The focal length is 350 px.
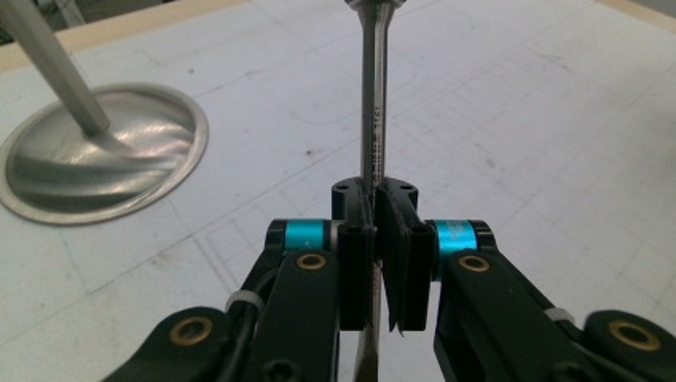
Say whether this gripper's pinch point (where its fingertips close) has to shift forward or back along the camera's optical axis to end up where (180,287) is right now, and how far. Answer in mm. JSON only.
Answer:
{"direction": "forward", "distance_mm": 93}

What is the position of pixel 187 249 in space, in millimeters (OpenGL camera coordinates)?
(-97, -37, -222)

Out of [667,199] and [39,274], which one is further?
[667,199]

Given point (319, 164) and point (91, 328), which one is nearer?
point (91, 328)

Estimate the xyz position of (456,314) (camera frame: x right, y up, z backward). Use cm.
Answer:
(2.3, -2.4, -6.7)

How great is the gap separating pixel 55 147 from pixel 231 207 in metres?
0.142

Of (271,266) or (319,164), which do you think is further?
(319,164)

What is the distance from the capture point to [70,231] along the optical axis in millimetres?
225

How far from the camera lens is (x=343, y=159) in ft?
0.899

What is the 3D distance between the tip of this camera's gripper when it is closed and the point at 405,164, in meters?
0.169

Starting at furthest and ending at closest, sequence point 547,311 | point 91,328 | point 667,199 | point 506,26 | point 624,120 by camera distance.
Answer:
1. point 506,26
2. point 624,120
3. point 667,199
4. point 91,328
5. point 547,311

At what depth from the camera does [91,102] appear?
9.44 inches

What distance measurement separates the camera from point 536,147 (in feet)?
0.966

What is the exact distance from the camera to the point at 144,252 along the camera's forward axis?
219mm

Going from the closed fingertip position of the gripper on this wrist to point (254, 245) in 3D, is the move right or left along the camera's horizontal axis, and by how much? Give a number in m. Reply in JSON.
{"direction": "left", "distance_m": 0.064}

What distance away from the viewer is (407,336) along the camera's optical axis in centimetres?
19.7

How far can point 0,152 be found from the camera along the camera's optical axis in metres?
0.256

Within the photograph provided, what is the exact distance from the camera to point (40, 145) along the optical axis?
25.5cm

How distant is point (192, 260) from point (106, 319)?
2.13 inches

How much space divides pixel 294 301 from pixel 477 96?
0.327 m

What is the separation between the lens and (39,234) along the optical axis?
22.3cm

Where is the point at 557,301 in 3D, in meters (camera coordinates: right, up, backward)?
(0.136, -0.069, -0.213)

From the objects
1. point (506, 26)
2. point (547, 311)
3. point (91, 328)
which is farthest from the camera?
point (506, 26)

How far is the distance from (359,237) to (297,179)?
0.616 ft

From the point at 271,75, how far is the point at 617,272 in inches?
12.54

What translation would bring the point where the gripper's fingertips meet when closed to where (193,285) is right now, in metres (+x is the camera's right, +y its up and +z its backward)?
(-0.097, -0.050, -0.094)

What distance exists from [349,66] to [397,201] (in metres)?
0.294
